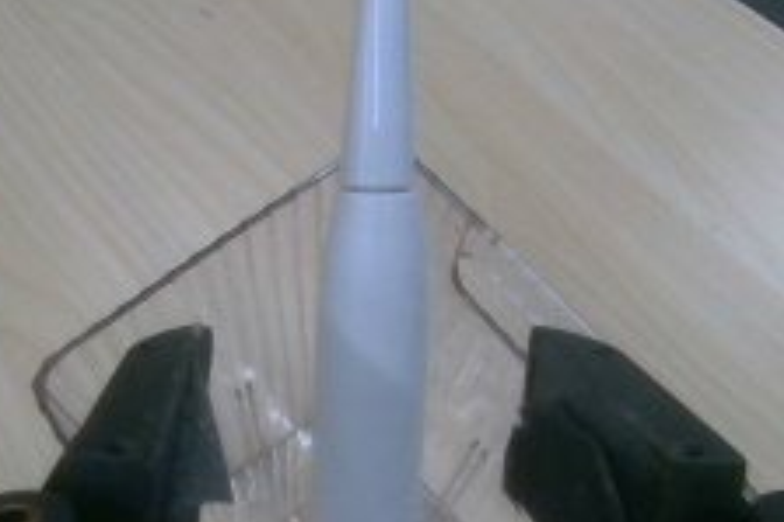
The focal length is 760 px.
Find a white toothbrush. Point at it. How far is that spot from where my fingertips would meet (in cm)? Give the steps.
Where the fingertips would meet: at (356, 376), depth ≈ 11.2 cm
White toothbrush: at (372, 306), depth ≈ 14.6 cm
Forward = object depth − fingertip depth = 14.6 − 11.2 = 3.4 cm
Right of the fingertips ≈ 0.6 cm
Down from the fingertips ≈ -1.1 cm
Distance = √(forward² + right² + down²) = √(3.4² + 0.6² + (-1.1)²) = 3.6 cm
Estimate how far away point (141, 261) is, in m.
0.285
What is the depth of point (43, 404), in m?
0.145
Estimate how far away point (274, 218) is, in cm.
15.9
